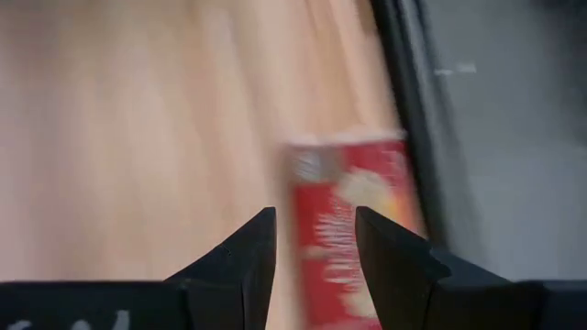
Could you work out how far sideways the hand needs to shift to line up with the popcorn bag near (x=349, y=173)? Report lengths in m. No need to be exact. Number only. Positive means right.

+0.03

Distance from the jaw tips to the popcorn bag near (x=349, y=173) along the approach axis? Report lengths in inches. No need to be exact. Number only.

5

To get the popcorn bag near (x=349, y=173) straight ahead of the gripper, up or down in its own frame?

down

